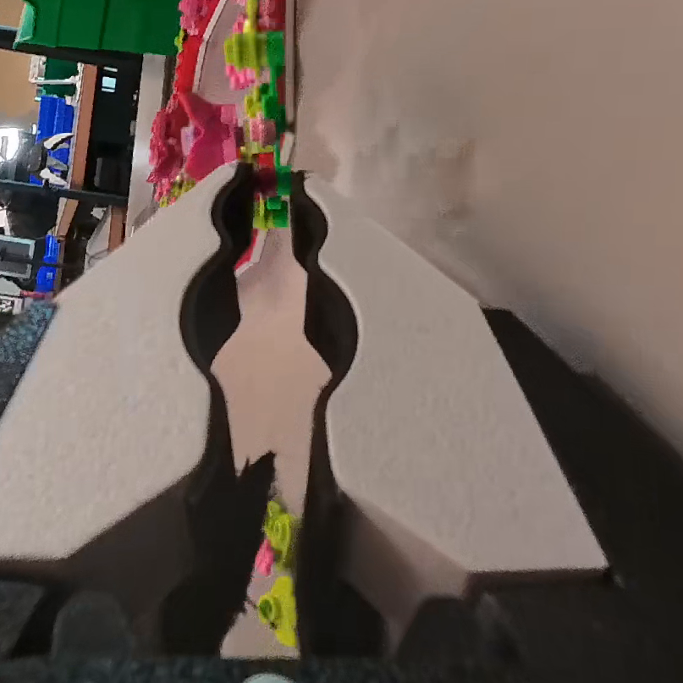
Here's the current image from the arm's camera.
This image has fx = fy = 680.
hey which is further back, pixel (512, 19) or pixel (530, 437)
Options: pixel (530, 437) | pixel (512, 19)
pixel (512, 19)
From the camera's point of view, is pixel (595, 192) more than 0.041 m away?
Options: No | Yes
Yes
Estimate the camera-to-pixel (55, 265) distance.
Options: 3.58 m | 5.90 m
3.58 m
